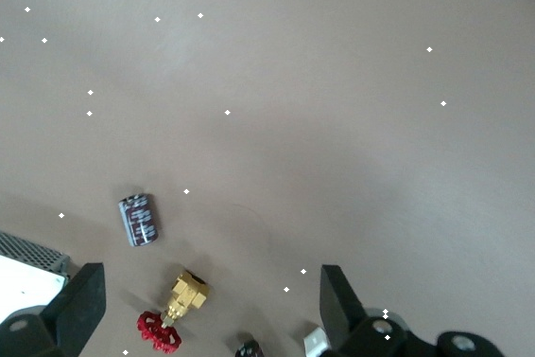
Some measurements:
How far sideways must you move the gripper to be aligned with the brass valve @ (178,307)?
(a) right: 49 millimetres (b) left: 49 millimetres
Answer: (b) left: 49 millimetres
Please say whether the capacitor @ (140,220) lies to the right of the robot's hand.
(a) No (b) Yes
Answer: (a) No
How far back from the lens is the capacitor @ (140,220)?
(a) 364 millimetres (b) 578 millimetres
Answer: (a) 364 millimetres
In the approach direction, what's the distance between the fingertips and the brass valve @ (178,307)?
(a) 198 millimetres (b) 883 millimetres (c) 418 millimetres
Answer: (a) 198 millimetres
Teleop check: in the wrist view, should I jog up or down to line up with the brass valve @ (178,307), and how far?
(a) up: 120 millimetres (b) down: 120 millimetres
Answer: (b) down: 120 millimetres
